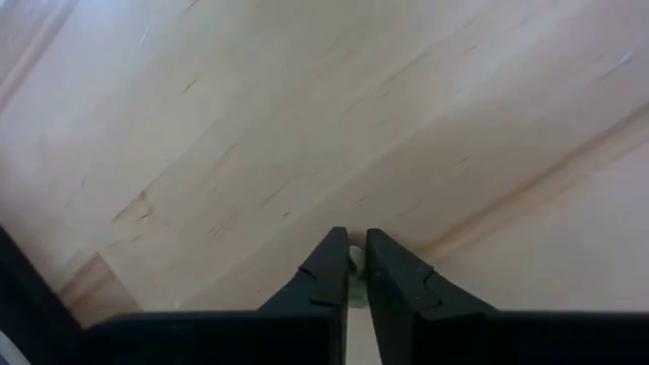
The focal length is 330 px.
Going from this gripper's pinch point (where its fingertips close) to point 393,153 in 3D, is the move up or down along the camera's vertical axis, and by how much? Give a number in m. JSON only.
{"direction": "up", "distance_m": 0.029}

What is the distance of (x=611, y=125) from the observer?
3.49 inches

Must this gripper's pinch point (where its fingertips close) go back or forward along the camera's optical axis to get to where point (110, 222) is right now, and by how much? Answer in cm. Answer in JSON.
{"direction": "forward", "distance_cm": 2.2}

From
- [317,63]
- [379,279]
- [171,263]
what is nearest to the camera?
[379,279]

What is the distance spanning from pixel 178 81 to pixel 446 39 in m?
0.088

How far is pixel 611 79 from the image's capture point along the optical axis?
0.284ft

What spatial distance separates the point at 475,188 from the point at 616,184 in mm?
37

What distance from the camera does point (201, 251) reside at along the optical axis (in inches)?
4.91

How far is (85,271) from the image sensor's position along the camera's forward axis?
5.48 inches

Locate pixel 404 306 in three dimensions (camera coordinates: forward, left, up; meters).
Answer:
(0.063, -0.015, -0.023)

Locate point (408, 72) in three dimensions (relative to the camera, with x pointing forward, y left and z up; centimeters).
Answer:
(9.7, -2.4, 3.4)

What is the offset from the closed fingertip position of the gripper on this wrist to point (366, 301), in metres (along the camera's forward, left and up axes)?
(-0.008, -0.002, -0.017)

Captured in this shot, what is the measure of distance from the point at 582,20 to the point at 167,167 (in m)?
0.136

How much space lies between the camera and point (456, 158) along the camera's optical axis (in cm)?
9.9

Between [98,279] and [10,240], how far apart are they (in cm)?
4.5

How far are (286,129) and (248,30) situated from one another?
0.110ft

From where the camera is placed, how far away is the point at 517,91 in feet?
0.302

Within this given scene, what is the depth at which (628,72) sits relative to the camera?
86 mm

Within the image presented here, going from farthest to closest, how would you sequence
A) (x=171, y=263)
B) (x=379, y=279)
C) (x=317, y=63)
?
(x=171, y=263)
(x=317, y=63)
(x=379, y=279)

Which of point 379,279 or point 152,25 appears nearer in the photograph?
point 379,279

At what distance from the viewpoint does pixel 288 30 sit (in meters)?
0.102

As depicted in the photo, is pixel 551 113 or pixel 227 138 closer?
pixel 551 113

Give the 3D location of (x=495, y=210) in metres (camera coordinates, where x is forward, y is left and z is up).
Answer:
(0.099, -0.051, -0.008)

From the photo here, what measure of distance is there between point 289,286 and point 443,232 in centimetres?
5.8

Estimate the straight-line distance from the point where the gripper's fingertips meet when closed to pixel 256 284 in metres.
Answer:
0.043

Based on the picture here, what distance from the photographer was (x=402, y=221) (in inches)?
4.17
